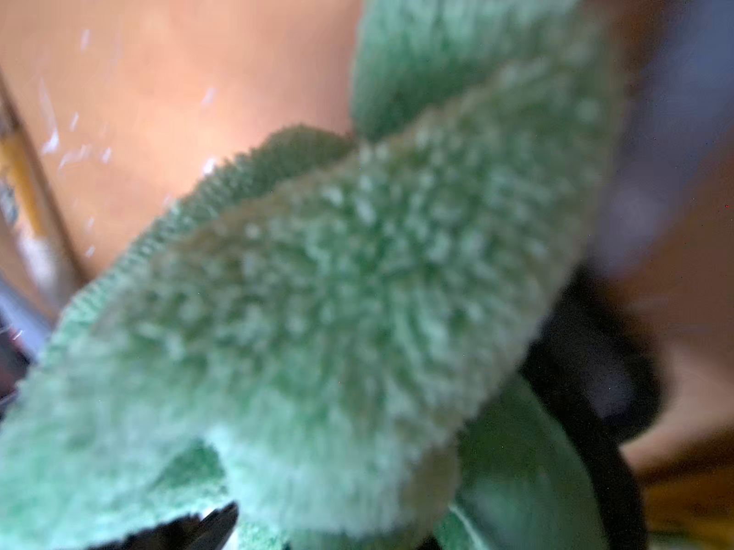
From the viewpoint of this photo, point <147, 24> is 0.10 m away.
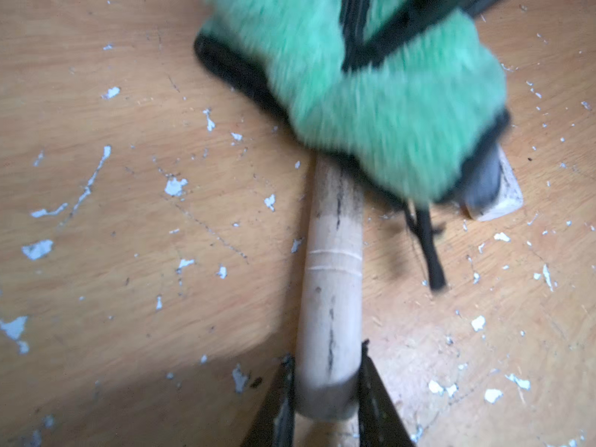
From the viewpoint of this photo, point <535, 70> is 0.18 m away.
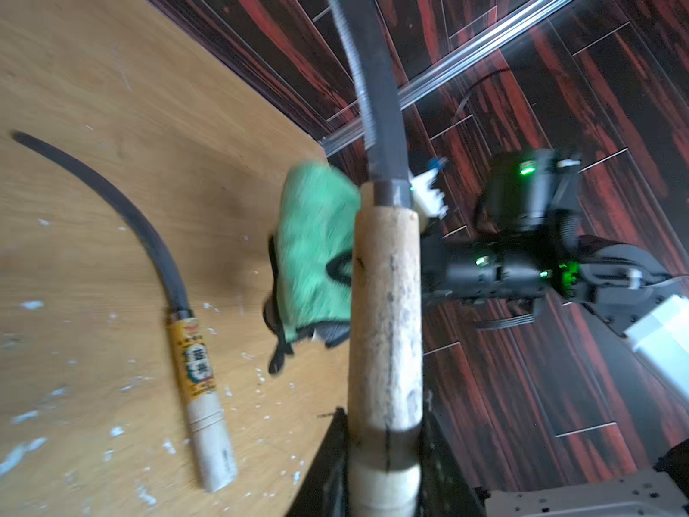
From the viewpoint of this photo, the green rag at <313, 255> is 0.25 m away.
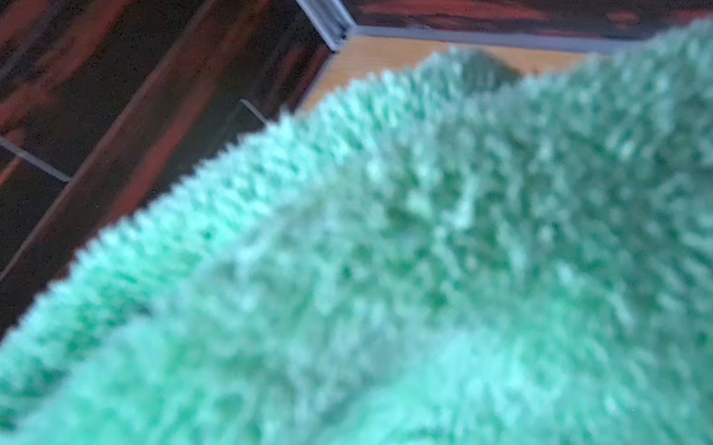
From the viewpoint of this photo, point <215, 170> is 0.07 m away.
